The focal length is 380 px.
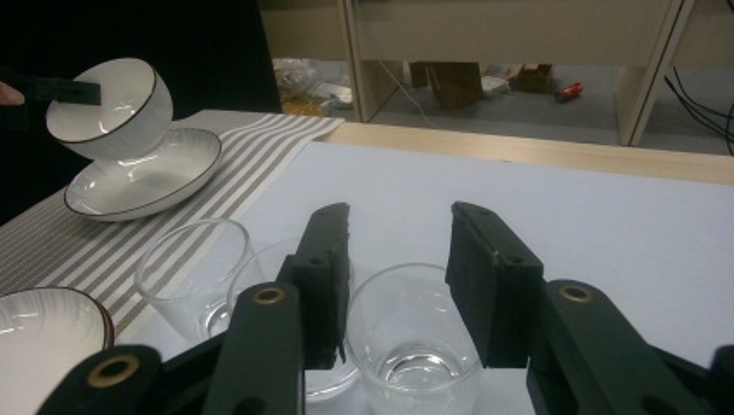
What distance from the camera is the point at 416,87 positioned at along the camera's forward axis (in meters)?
2.224

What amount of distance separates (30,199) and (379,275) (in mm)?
871

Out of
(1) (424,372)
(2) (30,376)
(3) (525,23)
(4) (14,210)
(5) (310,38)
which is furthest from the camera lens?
(5) (310,38)

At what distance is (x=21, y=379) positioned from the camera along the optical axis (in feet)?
0.896

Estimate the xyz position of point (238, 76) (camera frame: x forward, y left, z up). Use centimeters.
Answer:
(133.9, 46.1, 46.9)

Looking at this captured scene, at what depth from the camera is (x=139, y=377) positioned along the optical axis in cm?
5.3

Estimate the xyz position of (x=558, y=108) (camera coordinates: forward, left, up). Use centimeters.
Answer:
(184.8, -94.3, 49.5)

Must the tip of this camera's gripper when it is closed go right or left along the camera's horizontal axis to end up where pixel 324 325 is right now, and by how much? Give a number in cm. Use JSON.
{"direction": "left", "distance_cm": 1.8}

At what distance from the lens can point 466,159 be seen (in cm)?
43.2

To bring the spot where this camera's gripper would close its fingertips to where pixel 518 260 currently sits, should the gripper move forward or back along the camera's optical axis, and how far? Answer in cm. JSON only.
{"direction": "back", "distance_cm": 3.8}

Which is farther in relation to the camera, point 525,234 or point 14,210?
point 14,210

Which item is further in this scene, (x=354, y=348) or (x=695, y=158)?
(x=695, y=158)

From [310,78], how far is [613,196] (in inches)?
88.30

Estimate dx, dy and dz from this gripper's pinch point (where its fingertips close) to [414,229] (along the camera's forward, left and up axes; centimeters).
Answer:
(24.5, -3.6, -1.3)

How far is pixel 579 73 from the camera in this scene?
6.952 feet

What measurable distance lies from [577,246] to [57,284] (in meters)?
0.480

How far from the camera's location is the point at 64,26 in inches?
31.43

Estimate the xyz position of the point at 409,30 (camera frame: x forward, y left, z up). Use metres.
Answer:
(1.582, -0.178, 0.752)

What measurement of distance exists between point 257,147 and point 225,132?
0.292 ft

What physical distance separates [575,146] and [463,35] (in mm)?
1231

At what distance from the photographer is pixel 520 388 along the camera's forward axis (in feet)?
0.765

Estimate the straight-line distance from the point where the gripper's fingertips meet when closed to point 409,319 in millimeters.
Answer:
135

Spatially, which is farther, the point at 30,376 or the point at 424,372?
the point at 30,376

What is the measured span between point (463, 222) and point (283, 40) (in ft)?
6.500

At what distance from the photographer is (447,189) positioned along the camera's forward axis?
0.397 meters

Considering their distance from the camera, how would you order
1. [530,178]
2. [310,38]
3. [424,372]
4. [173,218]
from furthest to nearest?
[310,38], [173,218], [530,178], [424,372]

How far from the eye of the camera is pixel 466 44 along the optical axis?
5.029ft
